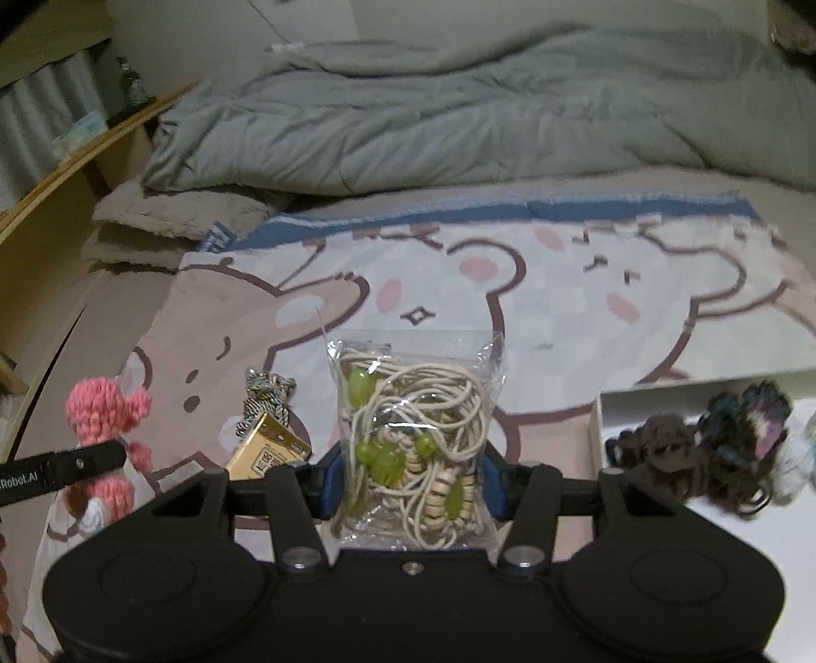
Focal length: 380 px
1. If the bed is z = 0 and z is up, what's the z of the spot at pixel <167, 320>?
22mm
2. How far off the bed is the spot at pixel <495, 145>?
37mm
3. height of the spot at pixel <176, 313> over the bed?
20mm
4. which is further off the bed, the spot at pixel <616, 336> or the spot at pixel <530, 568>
the spot at pixel <530, 568>
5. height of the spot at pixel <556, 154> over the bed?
17mm
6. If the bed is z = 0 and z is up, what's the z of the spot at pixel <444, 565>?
218mm
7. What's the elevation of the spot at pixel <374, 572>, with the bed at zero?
221mm
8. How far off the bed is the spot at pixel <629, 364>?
0mm
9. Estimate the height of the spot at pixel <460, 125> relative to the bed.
69mm
